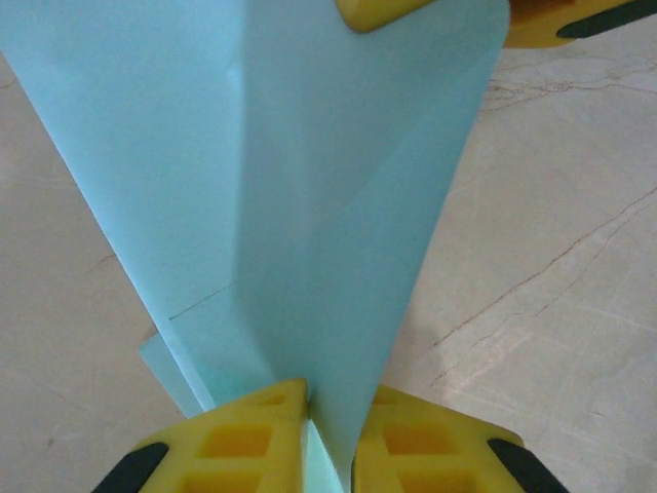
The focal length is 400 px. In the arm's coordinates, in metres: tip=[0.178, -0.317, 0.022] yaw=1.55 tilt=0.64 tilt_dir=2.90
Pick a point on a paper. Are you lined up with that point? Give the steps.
Paper: at (308, 205)
Spot straight below the gripper: (326, 400)
Error right in the image ≈ -0.004 m
Error up in the image ≈ 0.046 m
Image right, in the arm's axes = (cos(yaw), sin(yaw)) = (cos(1.55), sin(1.55)) = (0.021, 1.000)
Image up, in the arm's axes = (-sin(yaw), cos(yaw)) = (-1.000, 0.021)
Move = error right * image right + error up * image up = -0.004 * (0.021, 1.000) + 0.046 * (-1.000, 0.021) = (-0.046, -0.003) m
Goal = tip + move = (0.178, -0.317) + (-0.046, -0.003) = (0.132, -0.320) m
Distance to move = sqrt((-0.046)^2 + (-0.003)^2) = 0.046 m
Lined up (within 0.02 m)? 0.046 >= 0.02, so no
